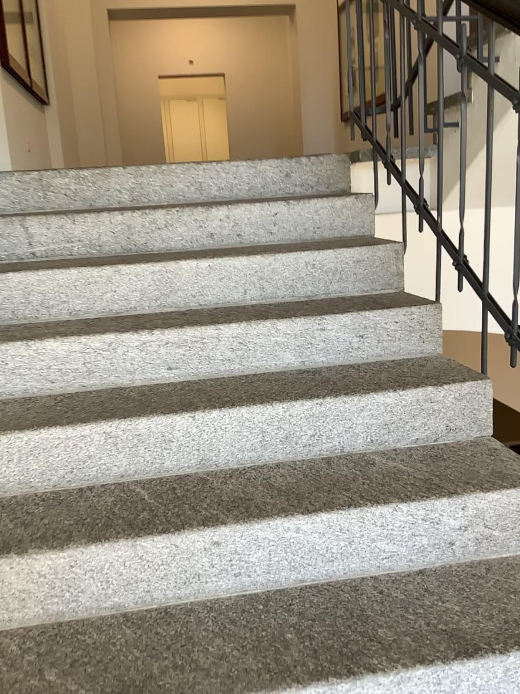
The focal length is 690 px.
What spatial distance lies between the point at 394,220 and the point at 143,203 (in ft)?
3.12

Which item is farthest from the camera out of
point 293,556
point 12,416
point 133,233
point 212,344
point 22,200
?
point 22,200

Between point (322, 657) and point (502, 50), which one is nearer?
point (322, 657)

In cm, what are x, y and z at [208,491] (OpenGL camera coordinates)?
(-12, -33, -158)

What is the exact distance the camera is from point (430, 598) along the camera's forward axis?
1.38 metres

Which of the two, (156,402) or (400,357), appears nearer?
(156,402)

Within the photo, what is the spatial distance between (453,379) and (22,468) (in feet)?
3.58

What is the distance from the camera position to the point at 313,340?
2004mm

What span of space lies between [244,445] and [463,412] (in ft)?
1.86

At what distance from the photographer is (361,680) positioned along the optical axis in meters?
1.19

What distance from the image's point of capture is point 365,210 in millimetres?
2515

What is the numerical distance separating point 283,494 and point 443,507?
344 mm

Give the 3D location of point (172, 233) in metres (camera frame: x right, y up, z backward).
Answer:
(-0.31, 0.40, -2.43)

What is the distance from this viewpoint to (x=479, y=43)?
6.60 feet

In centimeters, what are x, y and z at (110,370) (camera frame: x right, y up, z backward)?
(-41, -6, -191)

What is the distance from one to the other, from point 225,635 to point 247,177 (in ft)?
6.03

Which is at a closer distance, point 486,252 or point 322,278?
point 486,252

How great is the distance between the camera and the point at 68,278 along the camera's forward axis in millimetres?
2166

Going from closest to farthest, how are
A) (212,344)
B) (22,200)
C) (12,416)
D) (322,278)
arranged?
(12,416)
(212,344)
(322,278)
(22,200)

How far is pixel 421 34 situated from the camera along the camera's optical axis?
2.09 meters

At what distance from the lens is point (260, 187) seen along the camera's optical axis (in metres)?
2.67

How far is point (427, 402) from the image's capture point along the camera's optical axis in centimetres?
176

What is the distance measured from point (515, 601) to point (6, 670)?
0.95 meters
